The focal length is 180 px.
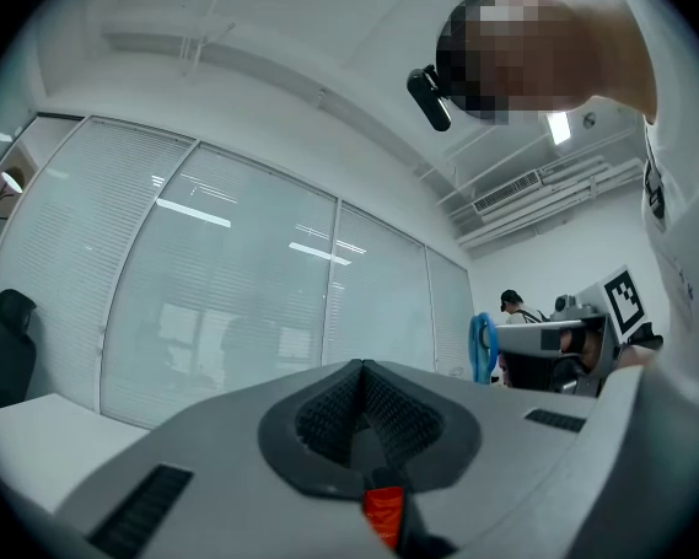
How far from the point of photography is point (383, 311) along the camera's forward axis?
1247 mm

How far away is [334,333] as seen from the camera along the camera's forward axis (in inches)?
39.71

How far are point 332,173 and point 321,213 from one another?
1.337ft

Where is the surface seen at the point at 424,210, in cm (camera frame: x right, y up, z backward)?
(87.2, 80.4, -198.5)

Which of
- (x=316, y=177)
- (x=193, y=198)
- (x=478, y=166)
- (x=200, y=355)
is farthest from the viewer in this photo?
(x=478, y=166)

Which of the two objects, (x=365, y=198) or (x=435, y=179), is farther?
(x=435, y=179)

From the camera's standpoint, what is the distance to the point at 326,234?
1.159 metres

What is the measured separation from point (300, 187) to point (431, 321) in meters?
1.491

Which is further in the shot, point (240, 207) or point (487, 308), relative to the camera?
point (487, 308)

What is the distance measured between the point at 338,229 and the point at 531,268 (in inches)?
95.26

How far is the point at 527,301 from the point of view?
5.542 ft

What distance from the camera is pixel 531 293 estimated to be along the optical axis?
1678 millimetres

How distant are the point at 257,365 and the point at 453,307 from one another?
1.854m

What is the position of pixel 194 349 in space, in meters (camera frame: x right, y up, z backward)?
(-0.666, -0.305, -0.651)

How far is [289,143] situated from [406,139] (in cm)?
121.2

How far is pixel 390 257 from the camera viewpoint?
1434mm

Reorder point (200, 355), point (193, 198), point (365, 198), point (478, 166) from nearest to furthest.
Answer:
point (200, 355)
point (193, 198)
point (365, 198)
point (478, 166)

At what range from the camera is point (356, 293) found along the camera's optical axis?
1164 millimetres

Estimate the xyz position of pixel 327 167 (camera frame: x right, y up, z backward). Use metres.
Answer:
(-0.180, 0.871, -1.307)

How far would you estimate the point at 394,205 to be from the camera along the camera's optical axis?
166.9 cm

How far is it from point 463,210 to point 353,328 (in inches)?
94.10

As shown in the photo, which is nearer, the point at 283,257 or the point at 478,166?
the point at 283,257

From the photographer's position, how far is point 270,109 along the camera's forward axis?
112.6 centimetres
